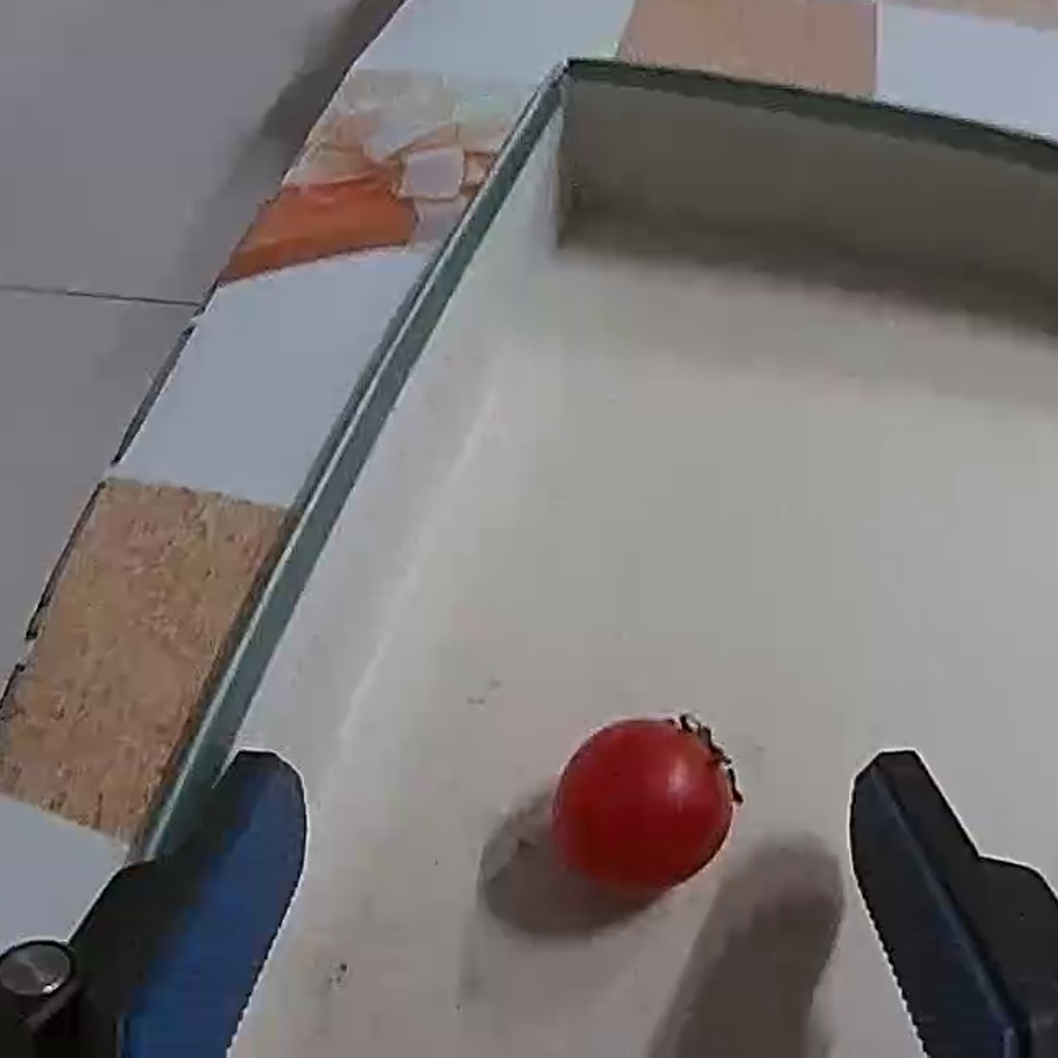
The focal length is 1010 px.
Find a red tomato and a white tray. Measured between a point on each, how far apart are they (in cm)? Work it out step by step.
Red tomato: at (644, 802), depth ≈ 11.5 cm
White tray: at (835, 431), depth ≈ 16.8 cm
Difference across the image ≈ 5.9 cm
Depth difference = 16.8 − 11.5 = 5.3 cm
Total distance = √(difference across the image² + depth difference²) = √(5.9² + 5.3²) = 7.9 cm
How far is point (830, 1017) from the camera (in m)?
0.116
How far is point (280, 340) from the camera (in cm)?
19.0
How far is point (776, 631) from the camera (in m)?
0.148
